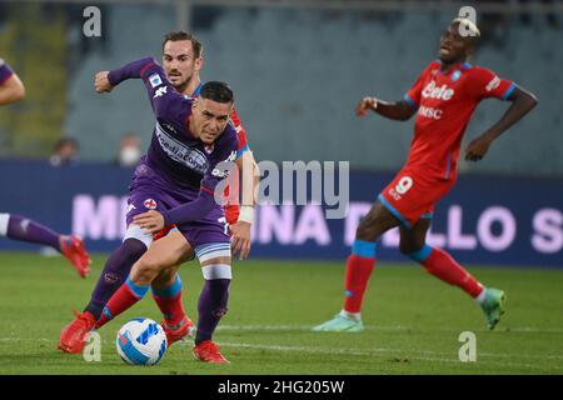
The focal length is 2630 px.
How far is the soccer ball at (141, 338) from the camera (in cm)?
1486.7
